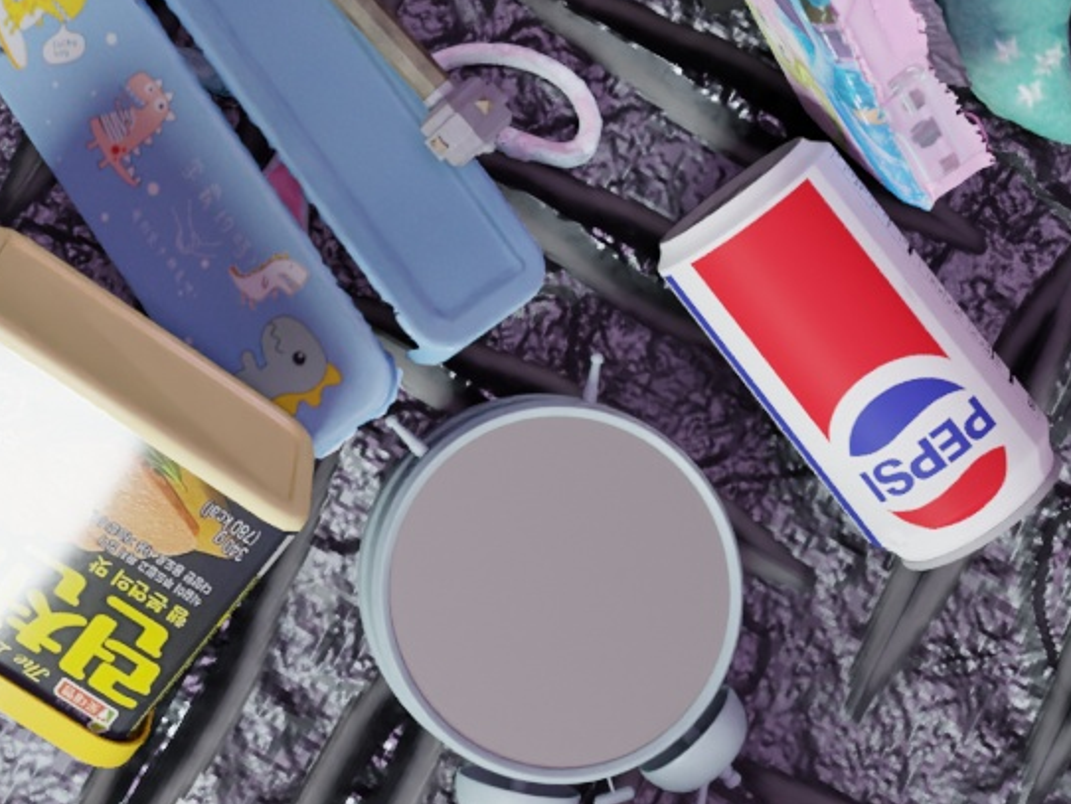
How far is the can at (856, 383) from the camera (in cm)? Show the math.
Endpoints: (730, 181), (1005, 532)
Real span ~ 14.7 cm
Span in the image = sqrt((1005 - 730)**2 + (532 - 181)**2) = 446 px
Focal length ~ 1810 px
Distance = focal length * real span / span in the image = 1810 * 14.7 / 446 = 59.7 cm
